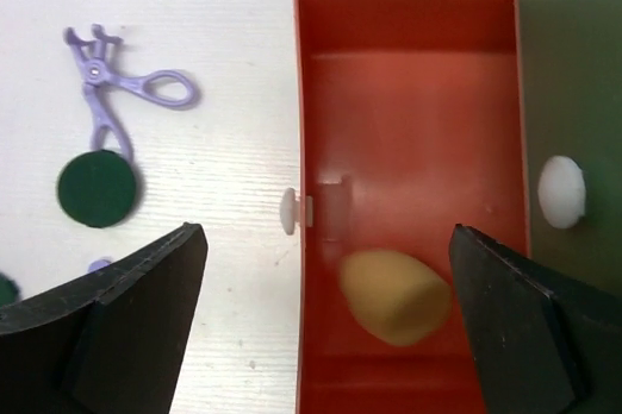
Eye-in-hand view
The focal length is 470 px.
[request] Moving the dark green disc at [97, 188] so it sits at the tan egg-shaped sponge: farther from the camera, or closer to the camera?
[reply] closer
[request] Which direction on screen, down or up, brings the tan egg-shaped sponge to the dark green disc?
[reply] up
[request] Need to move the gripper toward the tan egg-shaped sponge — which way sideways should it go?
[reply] right
